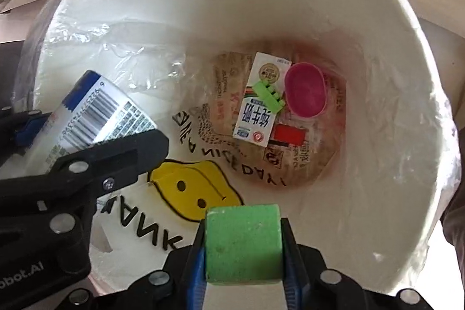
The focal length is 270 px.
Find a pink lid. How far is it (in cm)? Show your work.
Location: (305, 90)
Endpoints: (306, 62), (306, 118)
Size in the image = 118 − 62 = 56 px
Actual size ≈ 6.7 cm
Distance from the camera = focal length × actual size / size in the image = 270 × 6.7 / 56 = 32.3 cm
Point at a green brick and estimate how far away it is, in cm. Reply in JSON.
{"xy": [268, 94], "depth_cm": 32.6}
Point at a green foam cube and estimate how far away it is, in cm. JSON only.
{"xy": [243, 244], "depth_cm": 9.5}
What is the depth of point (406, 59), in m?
0.081
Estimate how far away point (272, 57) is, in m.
0.314
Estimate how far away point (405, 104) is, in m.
0.089
